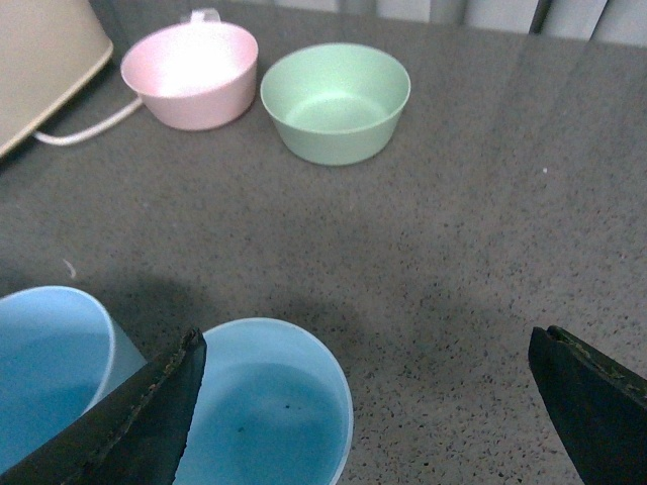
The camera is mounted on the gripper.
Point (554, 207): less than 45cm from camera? Yes.
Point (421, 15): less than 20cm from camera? No.
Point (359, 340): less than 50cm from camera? Yes.
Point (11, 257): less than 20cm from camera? No.
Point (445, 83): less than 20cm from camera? No.
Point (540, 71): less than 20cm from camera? No.
